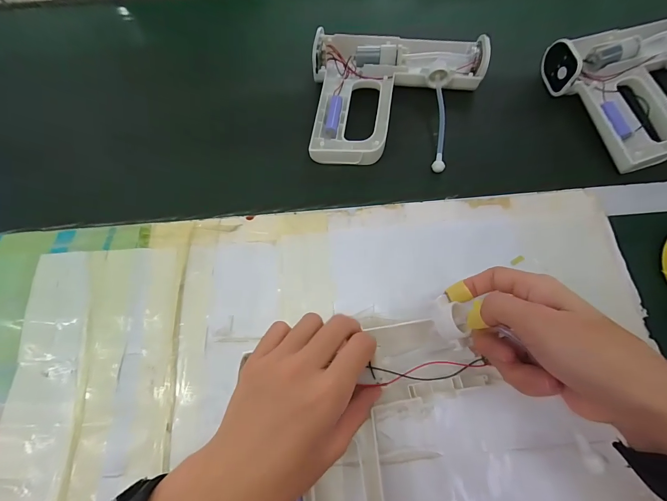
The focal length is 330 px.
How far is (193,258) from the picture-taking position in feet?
1.081

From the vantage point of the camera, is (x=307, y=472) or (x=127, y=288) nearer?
(x=307, y=472)

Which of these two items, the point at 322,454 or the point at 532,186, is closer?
the point at 322,454

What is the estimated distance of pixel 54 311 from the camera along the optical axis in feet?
1.025

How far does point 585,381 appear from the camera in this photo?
0.173 m

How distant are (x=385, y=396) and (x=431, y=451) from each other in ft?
0.180

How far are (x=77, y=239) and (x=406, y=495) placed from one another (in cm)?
39.2

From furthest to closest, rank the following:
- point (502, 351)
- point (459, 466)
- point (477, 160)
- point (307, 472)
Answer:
point (477, 160) > point (459, 466) > point (502, 351) > point (307, 472)

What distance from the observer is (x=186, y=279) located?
1.061ft

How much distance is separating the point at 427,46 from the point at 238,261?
364 millimetres

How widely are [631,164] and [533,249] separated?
0.161 meters

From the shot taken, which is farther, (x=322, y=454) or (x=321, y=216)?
(x=321, y=216)

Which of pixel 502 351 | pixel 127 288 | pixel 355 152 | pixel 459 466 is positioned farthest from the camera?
pixel 355 152

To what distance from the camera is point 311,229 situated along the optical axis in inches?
13.36

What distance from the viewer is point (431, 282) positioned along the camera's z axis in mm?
315

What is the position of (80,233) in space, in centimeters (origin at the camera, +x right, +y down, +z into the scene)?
(-26.8, -1.8, 34.6)

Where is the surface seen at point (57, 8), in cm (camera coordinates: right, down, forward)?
(-43.3, -37.9, 51.1)

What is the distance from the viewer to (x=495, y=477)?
0.262 m

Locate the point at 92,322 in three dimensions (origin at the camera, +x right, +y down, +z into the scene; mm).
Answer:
(-228, 68, 308)

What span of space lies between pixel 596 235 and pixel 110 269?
0.494 metres

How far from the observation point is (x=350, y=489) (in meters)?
0.261

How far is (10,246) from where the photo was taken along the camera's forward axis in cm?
33.4

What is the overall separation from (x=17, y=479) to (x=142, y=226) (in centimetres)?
23.5
